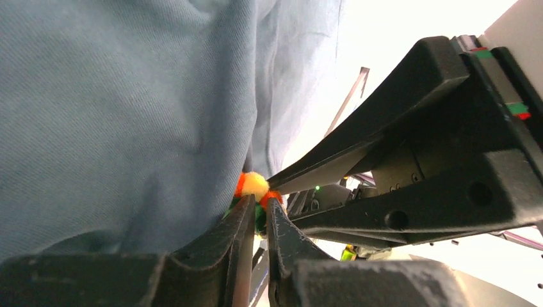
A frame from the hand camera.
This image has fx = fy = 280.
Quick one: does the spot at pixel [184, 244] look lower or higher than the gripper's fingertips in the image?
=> lower
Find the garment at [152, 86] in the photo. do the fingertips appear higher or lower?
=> lower
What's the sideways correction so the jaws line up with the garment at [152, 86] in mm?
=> left: 36
